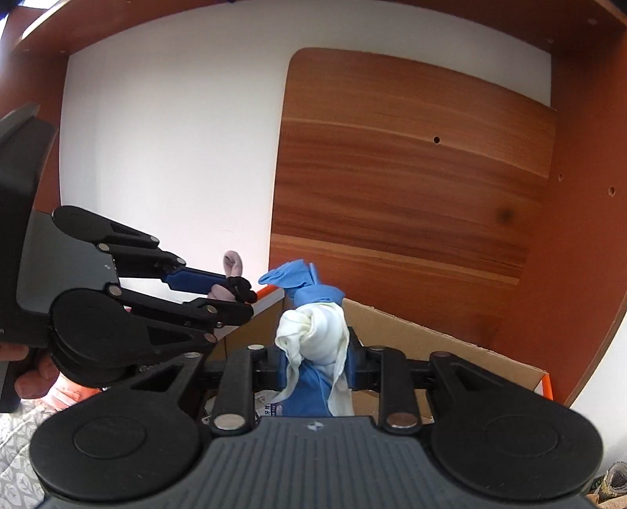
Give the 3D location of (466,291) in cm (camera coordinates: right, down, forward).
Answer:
(18.8, 3.1, 32.4)

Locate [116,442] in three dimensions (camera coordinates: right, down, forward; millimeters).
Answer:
(-40, 35, 40)

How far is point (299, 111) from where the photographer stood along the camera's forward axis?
0.922 ft

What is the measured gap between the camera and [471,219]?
0.291 metres

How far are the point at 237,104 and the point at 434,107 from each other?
0.743ft

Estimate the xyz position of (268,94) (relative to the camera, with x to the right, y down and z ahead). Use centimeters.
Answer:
(-5.4, -19.9, 29.1)

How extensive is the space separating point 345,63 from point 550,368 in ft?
1.239

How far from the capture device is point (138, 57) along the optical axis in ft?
0.946

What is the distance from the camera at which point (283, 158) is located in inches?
12.01

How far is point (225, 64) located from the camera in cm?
28.3

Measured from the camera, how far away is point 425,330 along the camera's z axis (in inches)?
9.53

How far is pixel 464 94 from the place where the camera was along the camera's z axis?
0.785 feet

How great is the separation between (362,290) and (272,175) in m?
0.176

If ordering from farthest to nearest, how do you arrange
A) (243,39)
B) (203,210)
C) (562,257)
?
(203,210) → (243,39) → (562,257)

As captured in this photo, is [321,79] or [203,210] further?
[203,210]

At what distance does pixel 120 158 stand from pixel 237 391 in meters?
0.456

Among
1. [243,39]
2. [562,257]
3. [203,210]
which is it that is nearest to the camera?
[562,257]

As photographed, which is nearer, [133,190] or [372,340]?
[372,340]

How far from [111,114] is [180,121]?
15.6cm

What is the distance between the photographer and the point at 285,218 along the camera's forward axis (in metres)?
0.332

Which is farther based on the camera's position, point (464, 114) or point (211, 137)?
point (211, 137)

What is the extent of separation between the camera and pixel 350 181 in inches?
11.91

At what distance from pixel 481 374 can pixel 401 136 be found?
26.6cm
